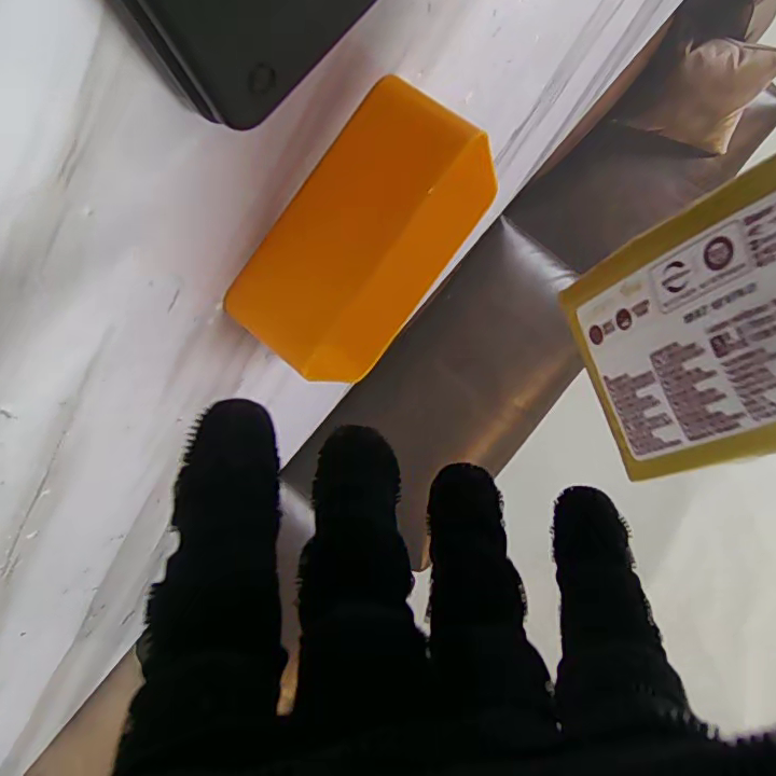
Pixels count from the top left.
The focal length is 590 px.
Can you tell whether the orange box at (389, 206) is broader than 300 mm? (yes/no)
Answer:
no
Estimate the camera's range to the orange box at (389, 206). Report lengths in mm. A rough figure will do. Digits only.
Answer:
301
